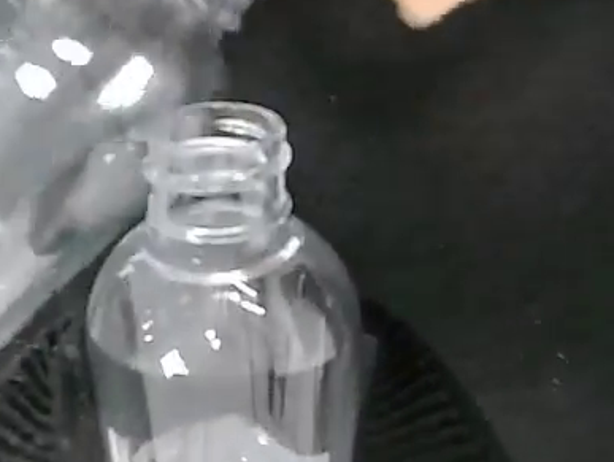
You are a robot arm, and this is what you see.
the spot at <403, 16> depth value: 13 cm
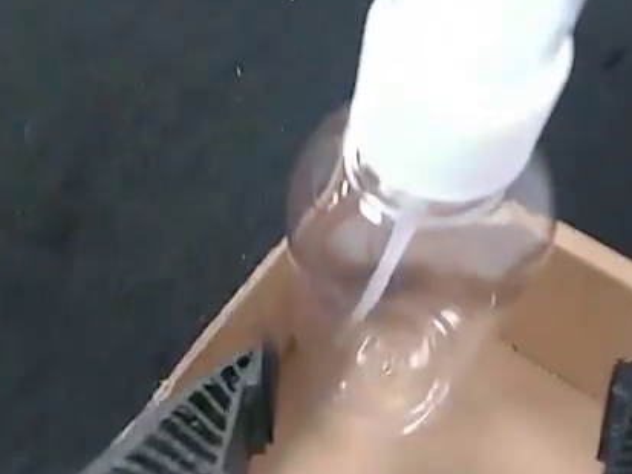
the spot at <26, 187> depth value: 21 cm
